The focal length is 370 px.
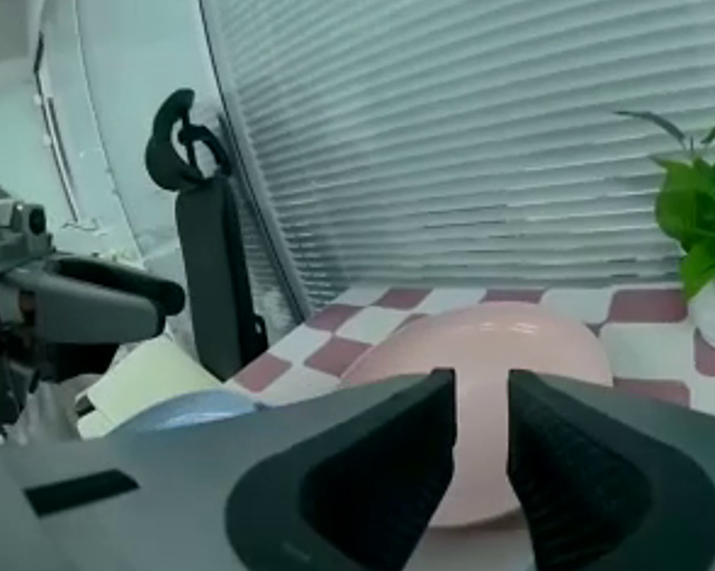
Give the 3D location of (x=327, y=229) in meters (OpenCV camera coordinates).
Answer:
(-0.060, -0.105, 0.715)

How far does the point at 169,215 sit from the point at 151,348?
16.97 inches

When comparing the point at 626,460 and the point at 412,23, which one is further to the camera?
the point at 412,23

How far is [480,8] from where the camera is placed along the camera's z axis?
0.331m

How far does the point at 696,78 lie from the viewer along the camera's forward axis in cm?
22.1

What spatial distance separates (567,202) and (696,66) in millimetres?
220

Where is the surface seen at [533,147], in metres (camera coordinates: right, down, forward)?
(0.208, -0.162, 0.381)

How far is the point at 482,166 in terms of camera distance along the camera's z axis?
439mm

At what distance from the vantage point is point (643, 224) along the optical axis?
339mm

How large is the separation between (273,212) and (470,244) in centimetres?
46.0

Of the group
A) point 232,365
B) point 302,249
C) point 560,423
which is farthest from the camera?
point 302,249

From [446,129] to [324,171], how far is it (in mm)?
262

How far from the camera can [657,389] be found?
237 millimetres

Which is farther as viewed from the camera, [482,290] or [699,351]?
[482,290]

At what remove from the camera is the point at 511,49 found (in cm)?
33.5

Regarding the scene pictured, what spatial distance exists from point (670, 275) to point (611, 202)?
0.384 ft

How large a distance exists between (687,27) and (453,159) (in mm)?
330

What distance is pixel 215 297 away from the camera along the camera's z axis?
0.704 m

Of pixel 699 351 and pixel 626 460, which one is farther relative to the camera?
pixel 699 351

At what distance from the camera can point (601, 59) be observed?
10.89 inches

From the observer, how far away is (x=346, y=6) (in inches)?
17.50

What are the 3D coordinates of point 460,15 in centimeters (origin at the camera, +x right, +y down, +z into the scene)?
(10.9, -32.3, 35.1)

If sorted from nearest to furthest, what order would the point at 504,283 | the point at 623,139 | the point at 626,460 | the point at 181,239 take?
the point at 626,460 < the point at 623,139 < the point at 504,283 < the point at 181,239
